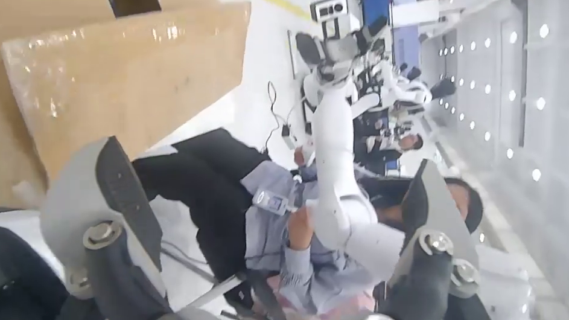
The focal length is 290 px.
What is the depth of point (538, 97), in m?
6.104
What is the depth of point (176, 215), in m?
1.390
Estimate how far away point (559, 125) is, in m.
5.650
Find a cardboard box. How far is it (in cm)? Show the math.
Pixel: (131, 78)
Edges: (123, 18), (154, 143)
Span in pixels = √((154 − 123)² + (143 − 18)²) = 129 px
Real span ≈ 11.7 cm
Distance = focal length × real span / span in pixels = 290 × 11.7 / 129 = 26.3 cm
